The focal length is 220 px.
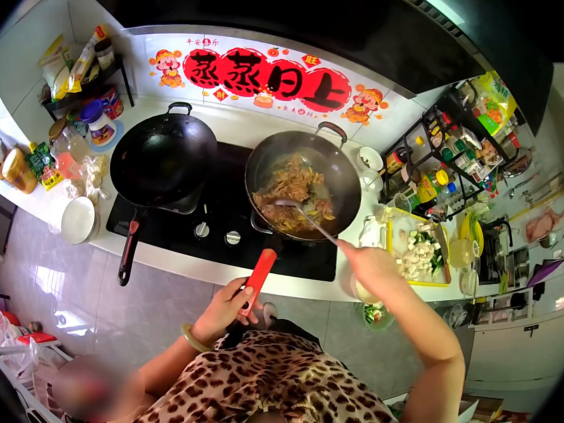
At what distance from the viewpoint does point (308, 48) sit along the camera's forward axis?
430 mm

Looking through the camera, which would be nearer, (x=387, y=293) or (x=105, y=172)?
(x=387, y=293)

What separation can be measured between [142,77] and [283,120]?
58.5 centimetres

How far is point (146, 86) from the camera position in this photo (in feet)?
2.003

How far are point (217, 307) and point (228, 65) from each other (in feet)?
2.197

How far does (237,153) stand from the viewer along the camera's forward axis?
0.929 metres

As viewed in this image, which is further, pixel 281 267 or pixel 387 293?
pixel 281 267

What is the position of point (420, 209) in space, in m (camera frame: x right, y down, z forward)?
(0.641, -0.009, 0.852)

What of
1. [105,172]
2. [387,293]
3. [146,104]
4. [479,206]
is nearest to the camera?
[387,293]

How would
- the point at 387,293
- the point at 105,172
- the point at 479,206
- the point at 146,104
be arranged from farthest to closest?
the point at 479,206, the point at 146,104, the point at 105,172, the point at 387,293

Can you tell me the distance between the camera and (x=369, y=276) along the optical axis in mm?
343

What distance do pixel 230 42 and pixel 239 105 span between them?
0.867 feet

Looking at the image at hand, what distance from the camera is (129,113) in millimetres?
705

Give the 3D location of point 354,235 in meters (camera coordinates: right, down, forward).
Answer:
(0.253, 0.085, 0.724)

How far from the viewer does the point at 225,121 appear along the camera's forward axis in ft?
2.468

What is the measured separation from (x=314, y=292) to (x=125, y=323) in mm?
1349

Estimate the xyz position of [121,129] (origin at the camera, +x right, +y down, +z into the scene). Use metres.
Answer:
(-0.630, -0.326, 0.634)

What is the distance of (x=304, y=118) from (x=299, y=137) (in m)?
0.256

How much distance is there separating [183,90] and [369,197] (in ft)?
2.663

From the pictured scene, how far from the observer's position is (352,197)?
0.578m

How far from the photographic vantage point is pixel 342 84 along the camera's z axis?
23.03 inches

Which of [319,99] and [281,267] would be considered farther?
[281,267]

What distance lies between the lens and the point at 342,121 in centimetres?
73.6
